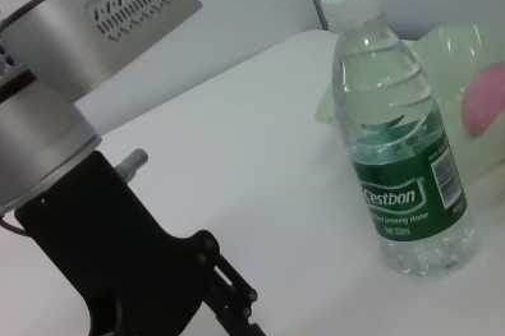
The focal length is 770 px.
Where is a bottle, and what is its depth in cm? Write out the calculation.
Position in the image: (398, 152)
Edges: (346, 145), (440, 112)
Size in the image = sqrt((440 - 346)^2 + (145 - 112)^2) = 100 px
Physical size: about 5.8 cm
Depth = focal length * physical size / size in the image = 770 * 5.8 / 100 = 44.7 cm
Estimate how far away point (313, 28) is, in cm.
105.7
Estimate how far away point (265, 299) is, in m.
0.50
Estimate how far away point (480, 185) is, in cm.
54.2
